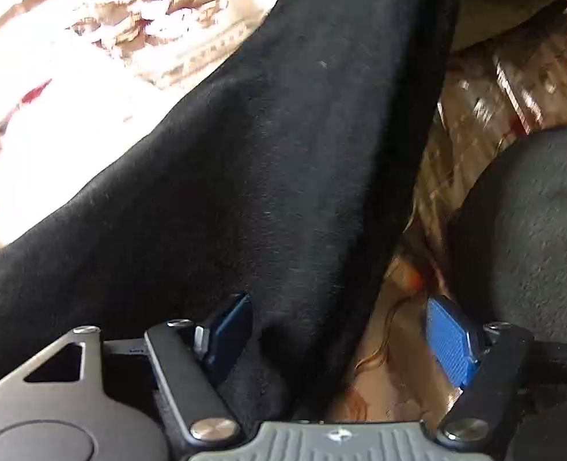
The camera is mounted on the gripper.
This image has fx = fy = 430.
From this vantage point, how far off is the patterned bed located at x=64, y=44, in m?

about 0.387 meters

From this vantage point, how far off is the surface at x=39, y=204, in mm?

about 247 millimeters

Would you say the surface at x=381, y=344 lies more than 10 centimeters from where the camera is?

yep

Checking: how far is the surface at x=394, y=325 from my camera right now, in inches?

about 8.0 inches

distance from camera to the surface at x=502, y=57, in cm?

about 30.1 centimeters

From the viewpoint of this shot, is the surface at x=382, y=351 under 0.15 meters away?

nope

